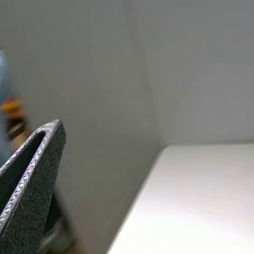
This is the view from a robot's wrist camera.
**Would the spot at column 241, row 226 be farther from the viewpoint than the spot at column 84, row 65?
[A] Yes
[B] No**
B

**Distance of the spot at column 119, row 191 from the lens?
[A] 32.2 centimetres
[B] 57.9 centimetres
[C] 104.4 centimetres**
C

**The spot at column 62, row 72 is how far from the camera?
[A] 25.2 centimetres
[B] 90.0 centimetres
[C] 170.1 centimetres
[D] 47.6 centimetres**
B

**What's the distance to the spot at column 194, row 108 from the camera position?
[A] 80.1 centimetres
[B] 131.6 centimetres**
A

**Need depth of the spot at column 236, row 109 from the camera.
[A] 178.6 centimetres
[B] 274.0 centimetres
[C] 116.5 centimetres
[D] 75.9 centimetres**
D

**What distance is the spot at column 143, row 73 from the camera at?
[A] 47.1 centimetres
[B] 27.4 centimetres
[C] 139.1 centimetres
[D] 80.9 centimetres**
D

**Q: distance between the spot at column 84, row 65 and the spot at column 194, row 108?
[A] 324.0 centimetres
[B] 31.3 centimetres
[C] 148.7 centimetres
[D] 68.3 centimetres**
B

**Quick check: how far is the spot at column 119, row 191 from the spot at column 236, row 109?
[A] 27.4 centimetres
[B] 8.9 centimetres
[C] 48.2 centimetres
[D] 15.6 centimetres**
C

